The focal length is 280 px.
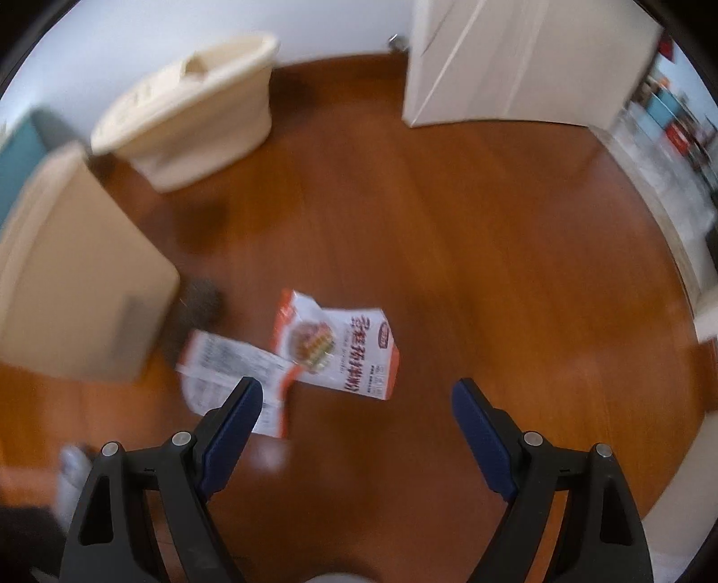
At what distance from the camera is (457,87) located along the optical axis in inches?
14.86

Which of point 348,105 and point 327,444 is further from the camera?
point 348,105

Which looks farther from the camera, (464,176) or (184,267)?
(464,176)

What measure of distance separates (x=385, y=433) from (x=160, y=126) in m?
0.50

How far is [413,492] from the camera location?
254 millimetres

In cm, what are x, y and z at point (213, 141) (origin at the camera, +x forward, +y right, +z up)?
(35.2, -24.7, 27.7)

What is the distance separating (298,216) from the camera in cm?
37.9

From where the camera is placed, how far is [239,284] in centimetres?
34.0

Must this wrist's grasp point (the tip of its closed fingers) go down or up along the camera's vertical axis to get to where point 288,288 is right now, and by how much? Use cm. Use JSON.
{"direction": "up", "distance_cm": 5.8}

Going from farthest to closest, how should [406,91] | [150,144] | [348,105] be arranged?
[348,105], [406,91], [150,144]

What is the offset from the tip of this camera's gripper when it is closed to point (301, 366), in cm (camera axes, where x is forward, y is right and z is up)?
(16.6, -6.7, -3.1)

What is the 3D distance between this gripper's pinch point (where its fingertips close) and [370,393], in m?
0.17

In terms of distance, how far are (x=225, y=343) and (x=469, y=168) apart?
18.97 inches

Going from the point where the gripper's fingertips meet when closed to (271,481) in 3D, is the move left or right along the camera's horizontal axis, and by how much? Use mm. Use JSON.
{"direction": "left", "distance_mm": 103}

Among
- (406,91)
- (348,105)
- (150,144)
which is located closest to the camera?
(150,144)

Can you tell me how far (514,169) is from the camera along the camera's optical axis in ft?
1.43

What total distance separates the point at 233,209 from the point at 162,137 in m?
0.18

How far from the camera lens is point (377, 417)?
0.940 feet

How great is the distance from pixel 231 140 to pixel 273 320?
33.3 cm

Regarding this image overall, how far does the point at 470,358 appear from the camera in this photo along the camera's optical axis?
311mm

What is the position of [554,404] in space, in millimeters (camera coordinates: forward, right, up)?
(287, 263, -134)

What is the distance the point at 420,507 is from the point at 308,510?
127 mm

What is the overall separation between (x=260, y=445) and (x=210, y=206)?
0.37 metres

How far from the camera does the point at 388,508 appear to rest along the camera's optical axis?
9.71 inches

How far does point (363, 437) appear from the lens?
27.8 centimetres

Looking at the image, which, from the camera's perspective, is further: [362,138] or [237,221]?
[362,138]

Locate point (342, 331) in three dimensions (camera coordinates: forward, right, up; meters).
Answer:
(0.295, -0.020, -0.027)
